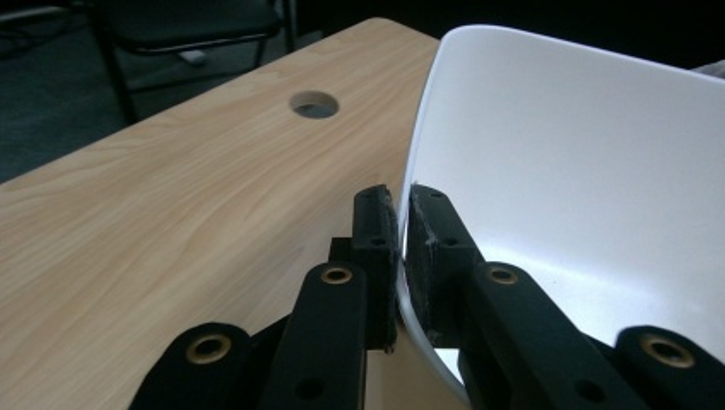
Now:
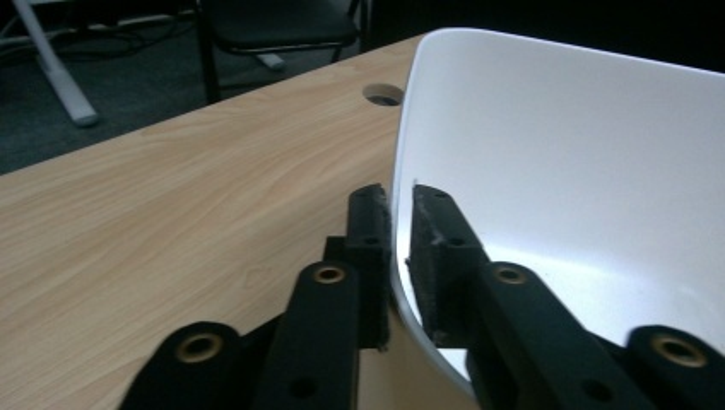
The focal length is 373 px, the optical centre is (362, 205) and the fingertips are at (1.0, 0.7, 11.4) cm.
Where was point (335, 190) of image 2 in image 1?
[268, 232]
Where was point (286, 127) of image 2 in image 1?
[201, 160]
